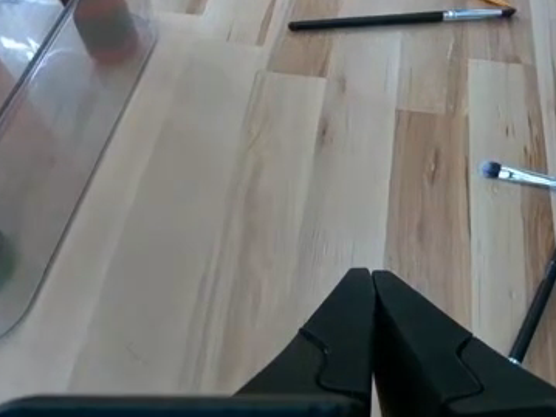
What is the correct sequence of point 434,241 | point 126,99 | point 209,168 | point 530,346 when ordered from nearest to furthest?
point 530,346 → point 434,241 → point 209,168 → point 126,99

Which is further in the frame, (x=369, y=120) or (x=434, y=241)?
(x=369, y=120)

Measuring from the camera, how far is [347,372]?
0.206 feet

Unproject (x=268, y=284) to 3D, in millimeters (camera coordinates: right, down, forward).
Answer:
(-4, 37, 247)

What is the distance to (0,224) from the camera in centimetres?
25.8

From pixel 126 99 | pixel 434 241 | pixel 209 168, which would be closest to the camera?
pixel 434 241

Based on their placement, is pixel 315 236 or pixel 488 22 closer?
pixel 315 236

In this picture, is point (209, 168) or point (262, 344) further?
point (209, 168)

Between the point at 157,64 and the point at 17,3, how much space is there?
0.119 metres

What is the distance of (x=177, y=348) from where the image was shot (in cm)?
23.5

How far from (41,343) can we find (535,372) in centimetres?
22.7

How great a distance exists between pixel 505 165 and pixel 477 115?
0.038m

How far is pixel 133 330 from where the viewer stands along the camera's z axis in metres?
0.240

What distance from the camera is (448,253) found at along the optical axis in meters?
0.249

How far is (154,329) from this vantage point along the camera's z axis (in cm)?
24.0

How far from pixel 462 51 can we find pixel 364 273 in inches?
10.47

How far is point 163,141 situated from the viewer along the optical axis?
11.62 inches

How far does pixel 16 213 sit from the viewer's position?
274mm

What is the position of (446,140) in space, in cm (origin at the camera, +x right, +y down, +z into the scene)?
(9.8, -4.0, 28.4)

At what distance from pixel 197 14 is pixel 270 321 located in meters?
0.221

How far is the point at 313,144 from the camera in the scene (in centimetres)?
28.8

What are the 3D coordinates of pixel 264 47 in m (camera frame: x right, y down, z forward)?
(-0.008, -0.105, 0.330)

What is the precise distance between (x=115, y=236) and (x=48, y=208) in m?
0.041
